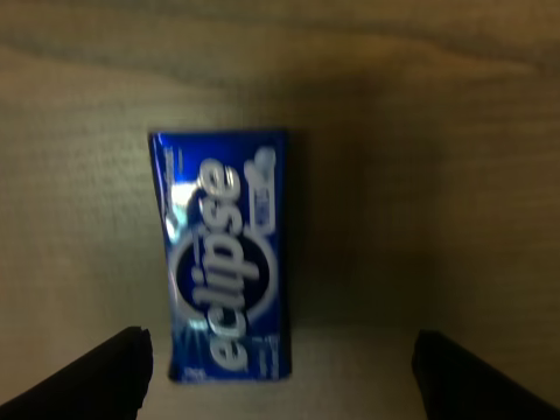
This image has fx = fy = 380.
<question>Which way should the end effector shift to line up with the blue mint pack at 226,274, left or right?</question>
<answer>Should be left.</answer>
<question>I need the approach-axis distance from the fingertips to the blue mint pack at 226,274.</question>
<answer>0.012 m ahead.</answer>
